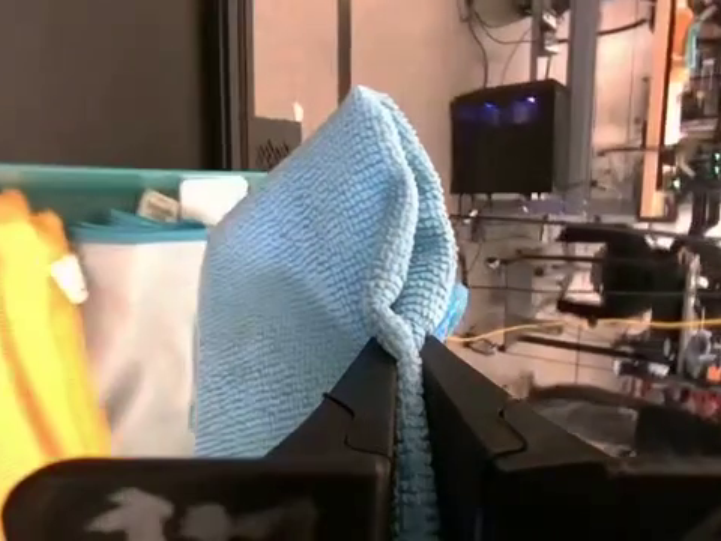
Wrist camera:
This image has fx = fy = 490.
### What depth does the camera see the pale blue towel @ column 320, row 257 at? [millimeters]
Maybe 116mm.

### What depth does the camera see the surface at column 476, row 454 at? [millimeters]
Maybe 61mm.

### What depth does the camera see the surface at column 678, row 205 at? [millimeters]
Maybe 2595mm.

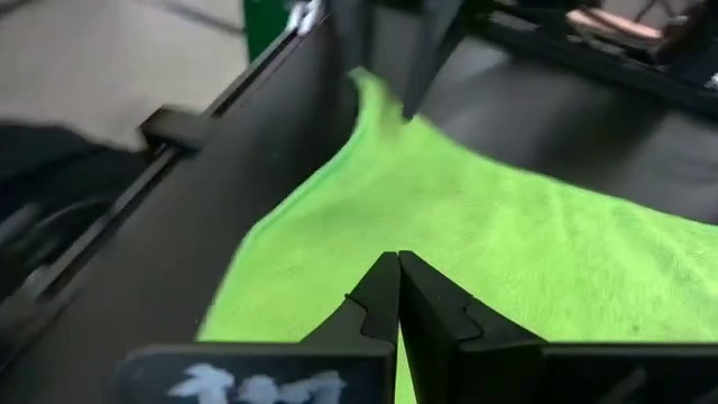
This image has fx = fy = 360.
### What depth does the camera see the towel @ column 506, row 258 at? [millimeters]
Maybe 212mm.

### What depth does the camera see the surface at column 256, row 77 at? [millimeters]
Maybe 268mm.

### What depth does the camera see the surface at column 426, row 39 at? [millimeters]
Maybe 190mm.

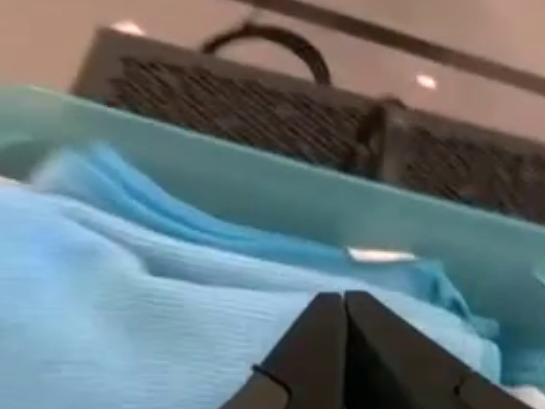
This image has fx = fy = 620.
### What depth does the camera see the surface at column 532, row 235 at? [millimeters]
Maybe 177mm.

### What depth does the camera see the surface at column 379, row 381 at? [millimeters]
Maybe 78mm.

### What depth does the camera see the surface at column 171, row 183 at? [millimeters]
Maybe 171mm.

